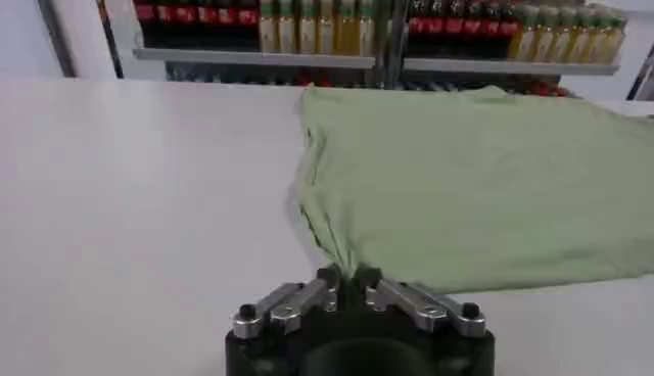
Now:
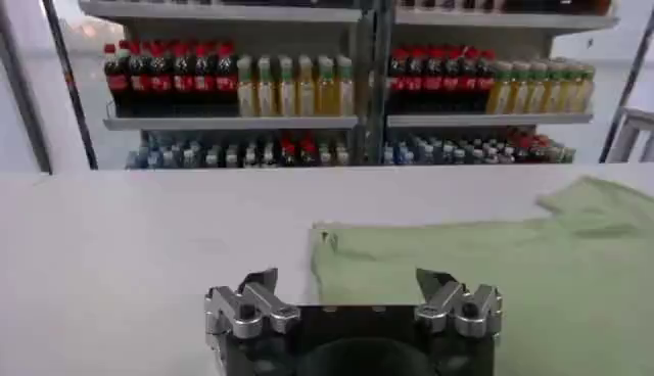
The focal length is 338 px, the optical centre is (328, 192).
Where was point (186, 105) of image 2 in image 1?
[209, 38]
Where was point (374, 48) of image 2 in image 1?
out of view
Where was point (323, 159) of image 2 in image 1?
hidden
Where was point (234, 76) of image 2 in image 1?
[256, 9]
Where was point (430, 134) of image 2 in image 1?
[447, 80]
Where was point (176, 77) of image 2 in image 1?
[200, 8]
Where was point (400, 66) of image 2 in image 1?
[421, 7]
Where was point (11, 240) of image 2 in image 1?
[77, 121]
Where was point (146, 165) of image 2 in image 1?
hidden
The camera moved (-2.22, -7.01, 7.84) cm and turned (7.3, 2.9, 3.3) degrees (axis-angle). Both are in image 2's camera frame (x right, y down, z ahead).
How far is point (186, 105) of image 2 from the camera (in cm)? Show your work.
Same point in image 1: (209, 38)
Lens distortion: small
With the camera's turn undone = (209, 38) rotated by (-7.3, -2.9, -3.3) degrees = (188, 92)
Disparity in y = 92 − 105 = -13 px
Pixels from centre = 92 − 192 = -100 px
Depth = (focal length × move down − pixels from centre × move ahead) ÷ disparity = (338 × (-7.01) − (-100) × 7.84) ÷ (-13) = (-2369.38 − (-784)) ÷ (-13) = -1585.38 ÷ (-13) = 122.0 cm
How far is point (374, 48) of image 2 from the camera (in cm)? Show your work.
Same point in image 1: out of view, so can't triangulate
Depth ≈ 111.4 cm
